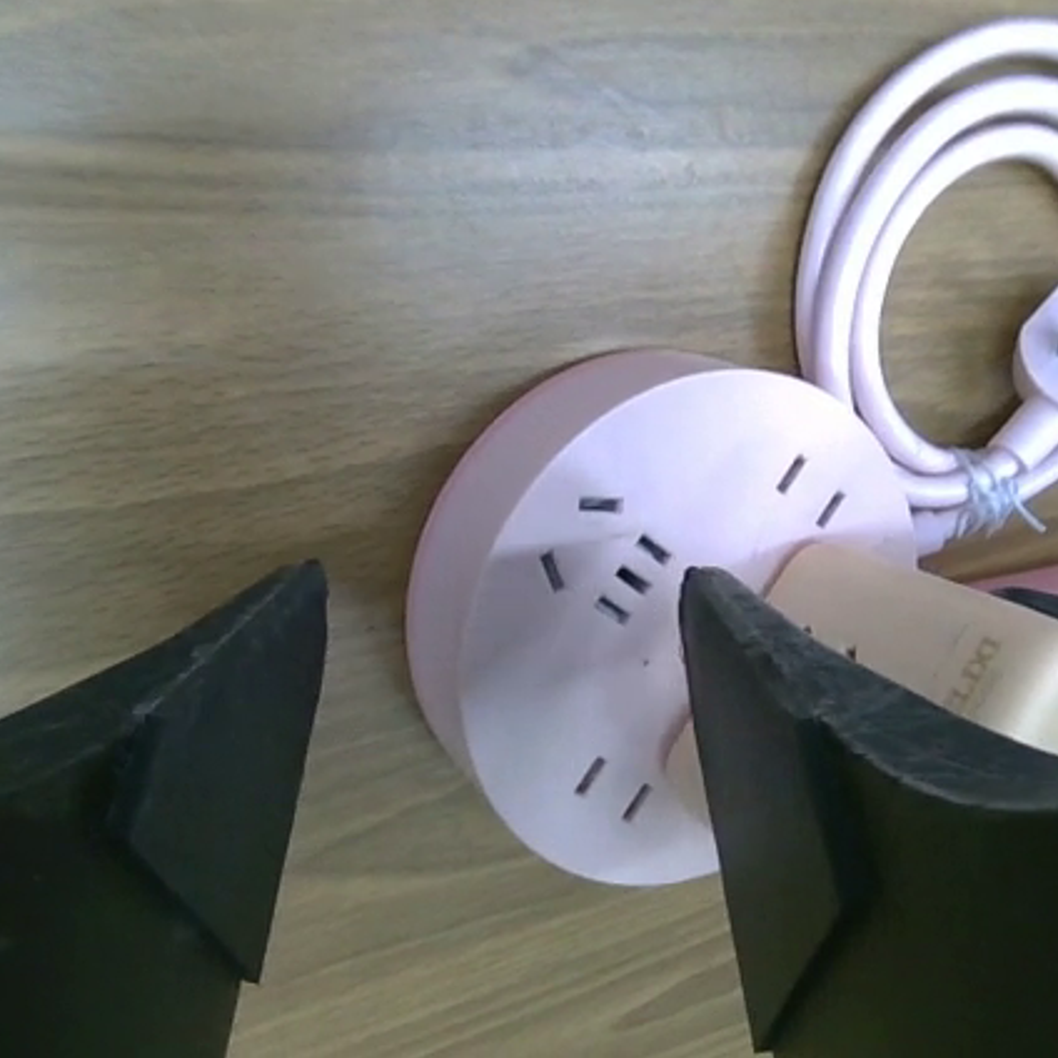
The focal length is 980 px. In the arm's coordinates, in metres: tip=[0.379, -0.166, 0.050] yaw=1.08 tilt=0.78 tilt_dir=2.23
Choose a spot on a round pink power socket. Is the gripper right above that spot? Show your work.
Round pink power socket: pixel (610, 617)
Going straight down, the gripper lands at: (483, 569)
Offset right in the image ≈ 0.023 m
Offset up in the image ≈ -0.011 m
Image right, in the arm's axes = (cos(yaw), sin(yaw)) = (cos(1.08), sin(1.08)) = (0.471, 0.882)
Image up, in the arm's axes = (-sin(yaw), cos(yaw)) = (-0.882, 0.471)
Move = offset right × image right + offset up × image up = 0.023 × (0.471, 0.882) + (-0.011) × (-0.882, 0.471) = (0.021, 0.015) m
New position = tip + move = (0.379, -0.166) + (0.021, 0.015) = (0.400, -0.151) m
Distance to move = √(0.021² + 0.015²) = 0.026 m
Lined up (within 0.02 m)? 0.026 ≥ 0.02, so no
